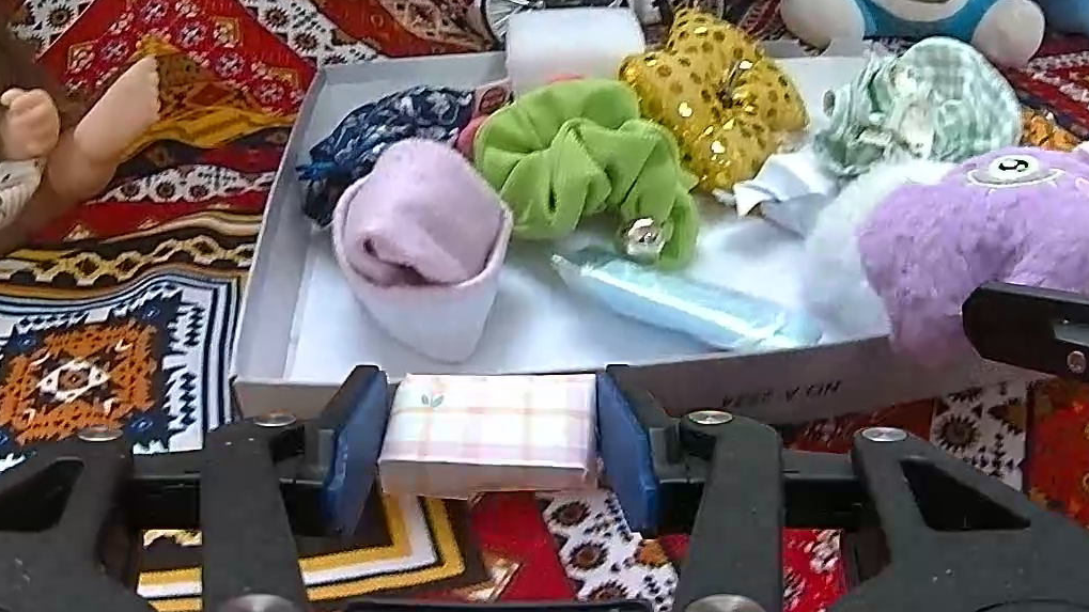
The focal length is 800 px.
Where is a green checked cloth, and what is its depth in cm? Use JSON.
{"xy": [918, 107], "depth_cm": 27.0}
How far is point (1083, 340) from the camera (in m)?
0.13
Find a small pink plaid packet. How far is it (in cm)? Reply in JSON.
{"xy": [489, 433], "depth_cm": 13.6}
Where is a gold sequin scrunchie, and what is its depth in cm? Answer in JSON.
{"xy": [714, 102], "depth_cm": 32.0}
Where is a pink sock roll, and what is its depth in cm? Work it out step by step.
Pixel: (421, 244)
Edges: (354, 180), (493, 306)
Apparent size = √((493 − 354)² + (306 − 180)²) = 188 px
Physical size ≈ 5.8 cm
Depth = focal length × physical size ÷ apparent size = 800 × 5.8 ÷ 188 = 24.7 cm
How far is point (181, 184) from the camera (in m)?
0.34
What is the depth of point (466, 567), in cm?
18.6
